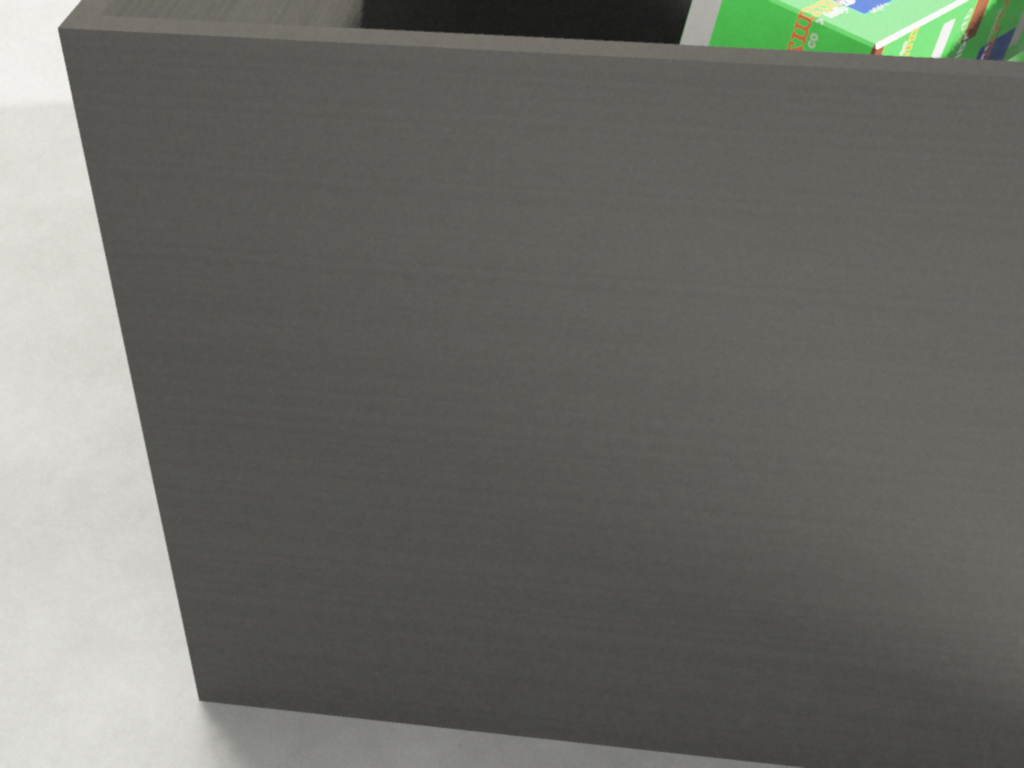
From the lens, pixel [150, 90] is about 36 cm away.
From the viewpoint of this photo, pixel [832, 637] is 43 cm away.
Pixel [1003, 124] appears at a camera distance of 33 cm.
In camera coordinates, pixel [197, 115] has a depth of 36 cm.
